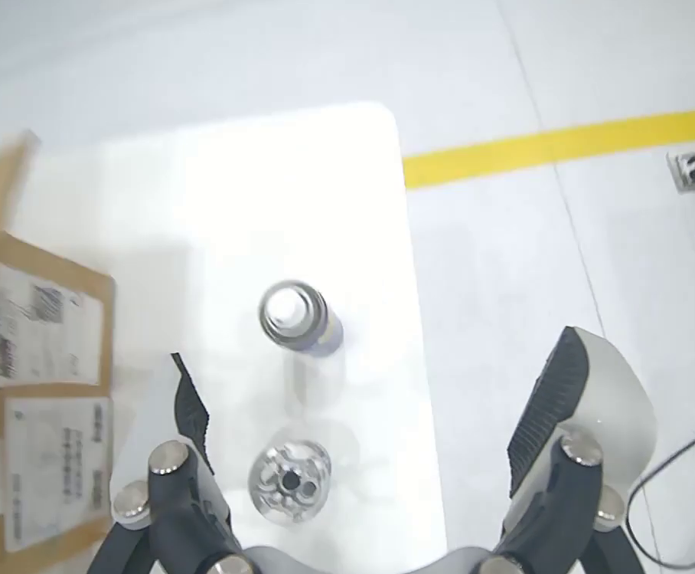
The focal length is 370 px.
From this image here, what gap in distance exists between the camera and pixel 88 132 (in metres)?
1.161

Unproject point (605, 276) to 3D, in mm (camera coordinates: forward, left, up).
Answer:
(852, -631, 20)

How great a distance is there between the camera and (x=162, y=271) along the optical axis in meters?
0.360

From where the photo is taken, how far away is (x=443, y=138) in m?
1.004

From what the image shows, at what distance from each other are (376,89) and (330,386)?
994 mm

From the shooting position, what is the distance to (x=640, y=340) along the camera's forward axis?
0.803 m

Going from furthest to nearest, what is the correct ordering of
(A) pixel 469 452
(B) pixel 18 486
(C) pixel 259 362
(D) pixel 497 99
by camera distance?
(D) pixel 497 99 > (A) pixel 469 452 > (C) pixel 259 362 > (B) pixel 18 486

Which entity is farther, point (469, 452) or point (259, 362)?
point (469, 452)

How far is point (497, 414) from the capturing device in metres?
0.797

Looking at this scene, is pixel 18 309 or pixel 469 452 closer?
pixel 18 309

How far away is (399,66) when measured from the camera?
3.559 ft

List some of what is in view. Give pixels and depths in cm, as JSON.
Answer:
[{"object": "upright metal cylinder", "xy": [298, 318], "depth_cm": 22.7}]

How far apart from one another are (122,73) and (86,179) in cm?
105.3

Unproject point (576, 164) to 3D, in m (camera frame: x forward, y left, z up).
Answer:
(0.938, -0.601, 0.318)

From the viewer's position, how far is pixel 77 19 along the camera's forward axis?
4.175 feet

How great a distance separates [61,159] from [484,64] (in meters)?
1.069

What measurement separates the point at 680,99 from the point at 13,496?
153.3 centimetres

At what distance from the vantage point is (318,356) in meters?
0.324
